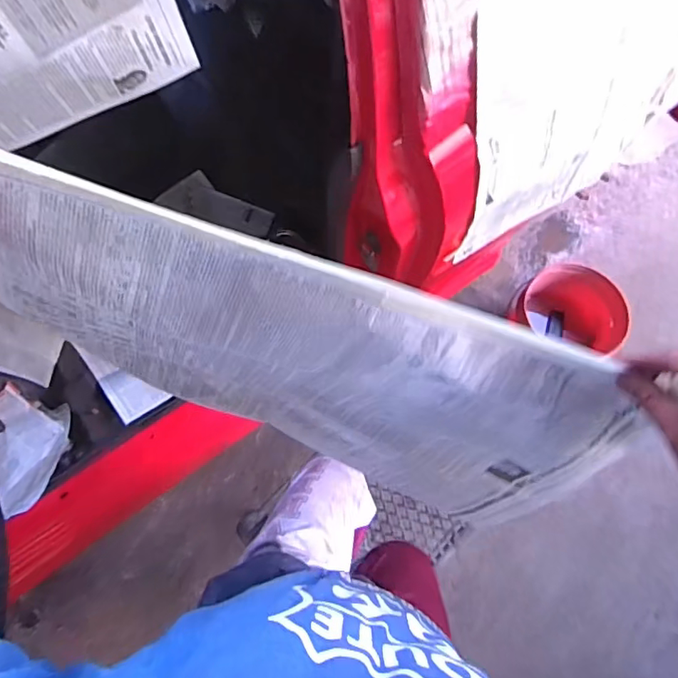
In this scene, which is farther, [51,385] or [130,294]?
[51,385]

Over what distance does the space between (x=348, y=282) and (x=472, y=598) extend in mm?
1719

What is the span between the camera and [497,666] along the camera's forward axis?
1.718 meters

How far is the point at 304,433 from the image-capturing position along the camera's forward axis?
600 mm

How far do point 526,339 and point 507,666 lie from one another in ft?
5.606

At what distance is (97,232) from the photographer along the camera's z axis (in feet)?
1.066

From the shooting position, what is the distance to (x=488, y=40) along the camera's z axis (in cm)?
64.4

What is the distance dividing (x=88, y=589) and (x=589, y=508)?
160.6 centimetres

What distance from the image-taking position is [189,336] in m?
0.396

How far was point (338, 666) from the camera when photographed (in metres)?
0.252

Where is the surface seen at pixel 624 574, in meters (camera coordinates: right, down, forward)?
(0.857, 0.704, 1.633)

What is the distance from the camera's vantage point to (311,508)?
0.735 meters

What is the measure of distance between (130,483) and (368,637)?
108.1 centimetres

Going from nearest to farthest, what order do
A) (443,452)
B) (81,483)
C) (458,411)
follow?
(458,411) < (443,452) < (81,483)

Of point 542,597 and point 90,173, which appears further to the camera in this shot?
point 542,597

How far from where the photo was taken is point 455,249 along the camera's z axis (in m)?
0.958

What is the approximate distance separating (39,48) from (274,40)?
82.2 cm

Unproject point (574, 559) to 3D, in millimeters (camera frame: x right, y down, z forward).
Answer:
(738, 688, 1705)

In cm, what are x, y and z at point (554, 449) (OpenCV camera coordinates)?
(19.0, 9.7, 47.4)

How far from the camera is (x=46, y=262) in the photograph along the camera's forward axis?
0.340 meters

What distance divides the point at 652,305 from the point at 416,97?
1.840 metres

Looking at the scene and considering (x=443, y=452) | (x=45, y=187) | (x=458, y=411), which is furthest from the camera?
(x=443, y=452)

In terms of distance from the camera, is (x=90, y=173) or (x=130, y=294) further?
(x=90, y=173)
